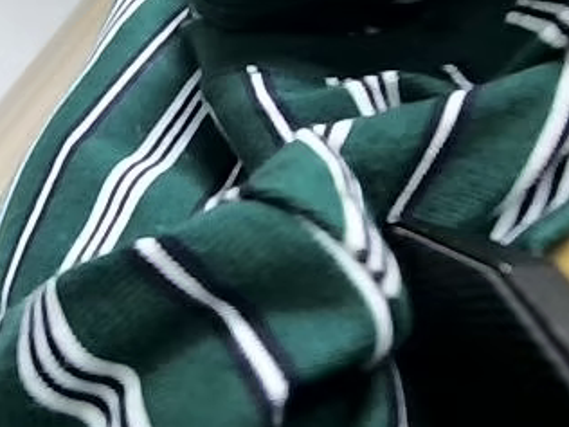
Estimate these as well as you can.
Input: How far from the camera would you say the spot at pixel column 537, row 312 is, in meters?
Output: 0.068 m.
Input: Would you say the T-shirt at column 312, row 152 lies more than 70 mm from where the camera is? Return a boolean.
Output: true
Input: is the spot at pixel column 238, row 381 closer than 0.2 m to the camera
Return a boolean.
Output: true
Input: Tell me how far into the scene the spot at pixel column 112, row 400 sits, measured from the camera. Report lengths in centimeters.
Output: I'd estimate 7.5 cm.
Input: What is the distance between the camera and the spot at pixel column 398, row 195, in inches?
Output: Around 3.9 in.
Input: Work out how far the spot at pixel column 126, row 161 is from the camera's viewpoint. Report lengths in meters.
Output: About 0.135 m from the camera.
